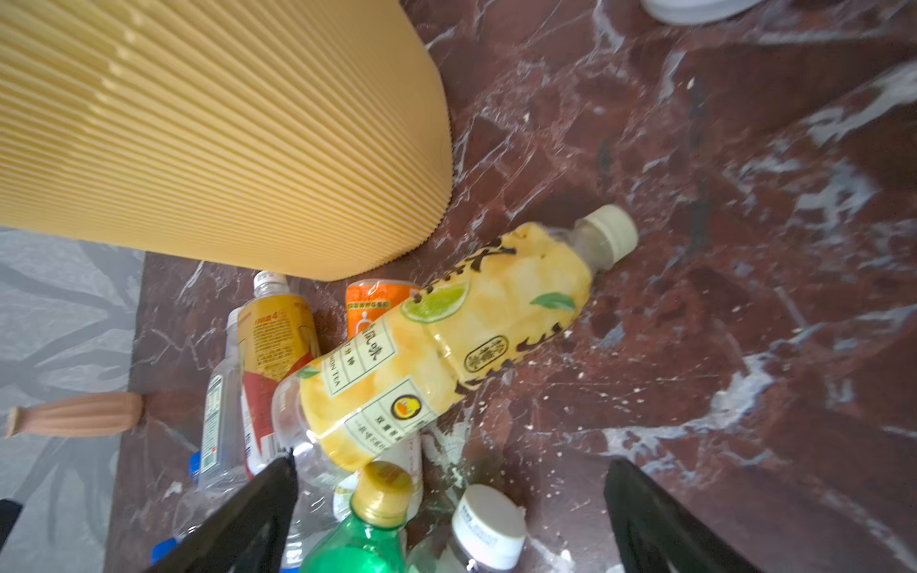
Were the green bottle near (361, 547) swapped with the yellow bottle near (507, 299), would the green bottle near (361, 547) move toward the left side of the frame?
no
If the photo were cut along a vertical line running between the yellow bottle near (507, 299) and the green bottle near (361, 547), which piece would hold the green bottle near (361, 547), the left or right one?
left
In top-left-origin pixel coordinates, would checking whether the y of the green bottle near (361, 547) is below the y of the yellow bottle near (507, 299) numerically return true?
no
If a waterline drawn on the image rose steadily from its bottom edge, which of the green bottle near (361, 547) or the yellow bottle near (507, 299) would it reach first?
the green bottle
